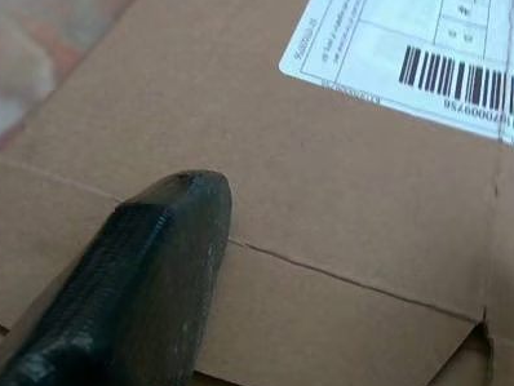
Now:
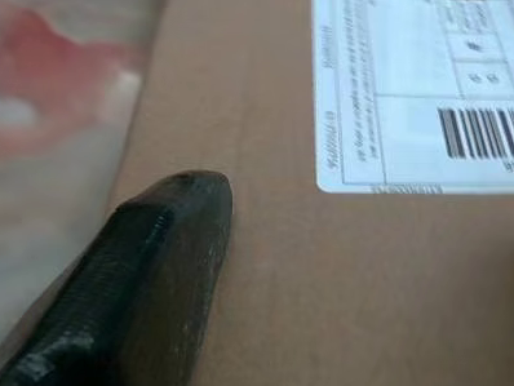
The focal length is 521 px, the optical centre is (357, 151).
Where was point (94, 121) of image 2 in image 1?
hidden
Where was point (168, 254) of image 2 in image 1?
on the gripper
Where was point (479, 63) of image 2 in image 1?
moved
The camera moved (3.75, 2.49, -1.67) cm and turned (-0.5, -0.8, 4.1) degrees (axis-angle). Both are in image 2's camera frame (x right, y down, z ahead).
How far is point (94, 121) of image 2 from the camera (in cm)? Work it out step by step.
Same point in image 1: hidden, so can't triangulate
Depth by eye ≈ 13.1 cm
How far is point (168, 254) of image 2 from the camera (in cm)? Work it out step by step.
Same point in image 1: it moves with the camera, so can't triangulate
Depth by eye ≈ 6.8 cm
